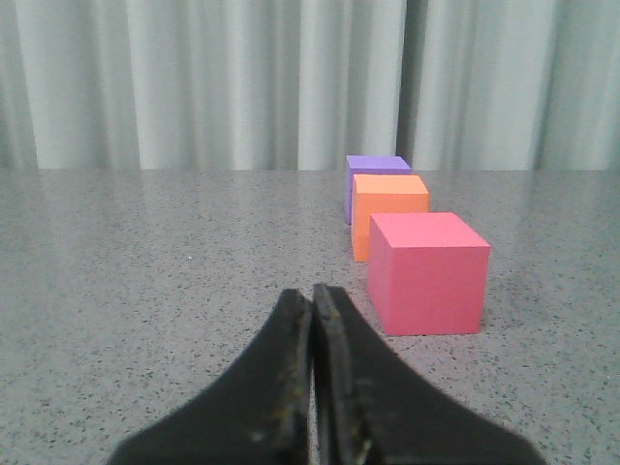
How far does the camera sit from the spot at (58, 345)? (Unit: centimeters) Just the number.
28.7
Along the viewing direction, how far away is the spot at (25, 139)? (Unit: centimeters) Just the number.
69.2
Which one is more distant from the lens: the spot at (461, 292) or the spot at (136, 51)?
spot at (136, 51)
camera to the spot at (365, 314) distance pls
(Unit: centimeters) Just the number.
32.5
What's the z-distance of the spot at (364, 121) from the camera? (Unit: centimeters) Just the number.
71.6
